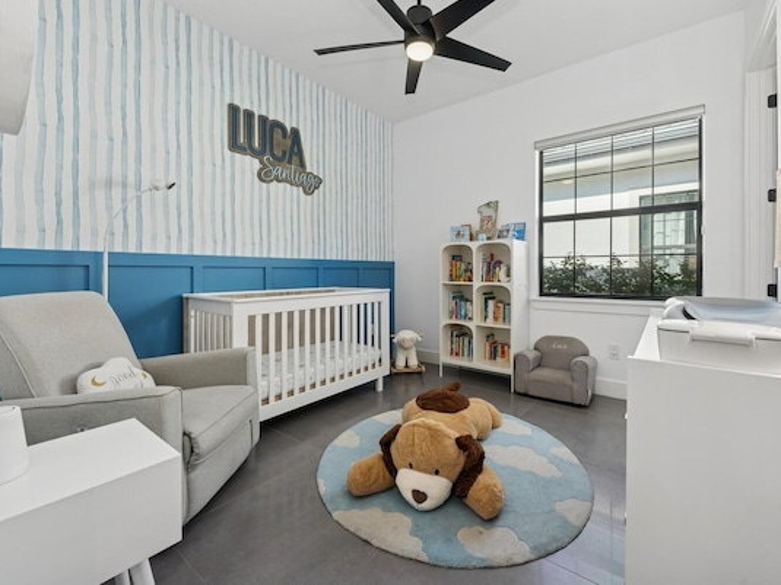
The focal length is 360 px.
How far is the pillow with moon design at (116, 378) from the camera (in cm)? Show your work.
Edges: (76, 386), (154, 379)
True span ≈ 34.0 cm
Span in the image = √((154 - 76)² + (386 - 379)²) = 78 px
Depth = focal length × true span / span in the image = 360 × 34.0 / 78 = 156.9 cm
